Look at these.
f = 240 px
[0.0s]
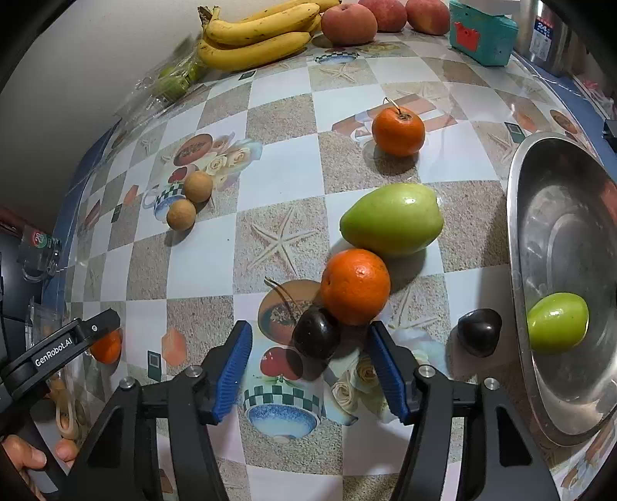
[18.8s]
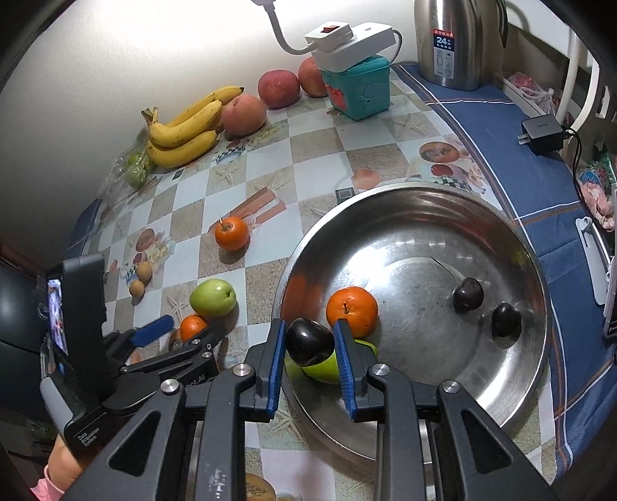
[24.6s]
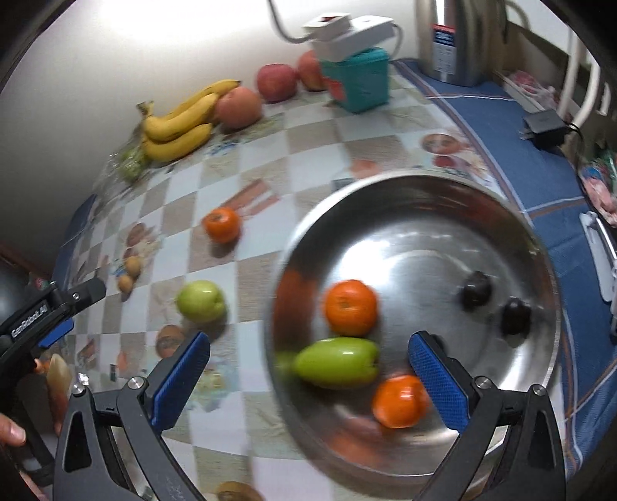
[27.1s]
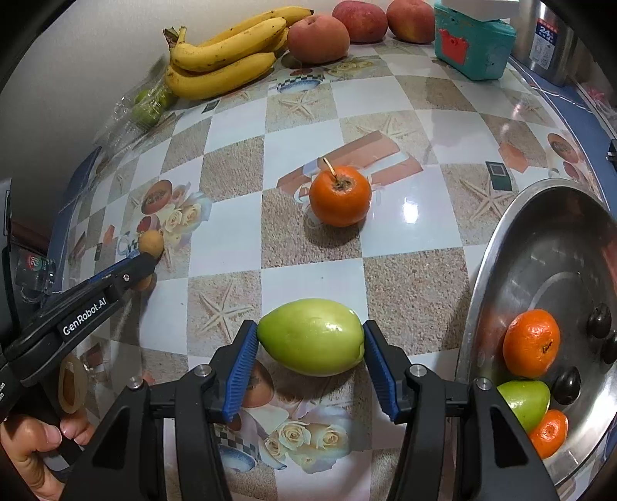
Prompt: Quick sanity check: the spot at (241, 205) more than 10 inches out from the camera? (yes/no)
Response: No.

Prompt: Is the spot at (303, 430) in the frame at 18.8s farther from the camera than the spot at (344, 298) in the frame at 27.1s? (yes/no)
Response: Yes.

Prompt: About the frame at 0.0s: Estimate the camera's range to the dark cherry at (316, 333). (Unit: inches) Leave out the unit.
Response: 4.4

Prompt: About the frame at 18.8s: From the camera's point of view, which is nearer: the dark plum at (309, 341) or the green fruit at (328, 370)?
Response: dark plum

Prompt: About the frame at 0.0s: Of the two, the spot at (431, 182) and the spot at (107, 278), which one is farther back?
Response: spot at (107, 278)

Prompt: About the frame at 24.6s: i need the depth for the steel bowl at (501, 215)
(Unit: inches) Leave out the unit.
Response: 5.7

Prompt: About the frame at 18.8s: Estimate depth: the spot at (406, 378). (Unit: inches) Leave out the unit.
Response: 2.8

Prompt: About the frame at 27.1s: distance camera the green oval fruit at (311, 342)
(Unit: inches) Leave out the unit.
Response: 3.9

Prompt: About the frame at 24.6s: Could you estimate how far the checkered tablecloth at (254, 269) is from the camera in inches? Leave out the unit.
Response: 8.6

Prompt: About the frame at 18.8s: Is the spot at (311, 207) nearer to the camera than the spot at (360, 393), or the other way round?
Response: spot at (360, 393)

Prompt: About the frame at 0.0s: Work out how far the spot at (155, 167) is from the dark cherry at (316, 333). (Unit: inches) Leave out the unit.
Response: 10.3

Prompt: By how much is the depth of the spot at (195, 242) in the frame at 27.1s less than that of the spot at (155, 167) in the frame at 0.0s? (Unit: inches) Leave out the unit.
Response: 1.7

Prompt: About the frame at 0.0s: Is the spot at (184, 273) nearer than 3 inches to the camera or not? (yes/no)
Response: No.

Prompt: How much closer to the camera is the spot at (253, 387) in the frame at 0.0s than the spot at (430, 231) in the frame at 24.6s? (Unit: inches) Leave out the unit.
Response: 2.0

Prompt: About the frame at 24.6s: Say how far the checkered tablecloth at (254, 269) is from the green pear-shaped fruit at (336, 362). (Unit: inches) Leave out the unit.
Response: 4.7

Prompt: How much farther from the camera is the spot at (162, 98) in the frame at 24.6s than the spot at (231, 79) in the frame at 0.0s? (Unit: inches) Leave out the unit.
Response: 4.4

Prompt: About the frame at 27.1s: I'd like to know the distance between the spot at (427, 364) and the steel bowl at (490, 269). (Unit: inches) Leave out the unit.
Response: 2.6

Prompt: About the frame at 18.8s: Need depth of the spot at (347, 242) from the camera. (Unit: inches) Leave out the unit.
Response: 8.4

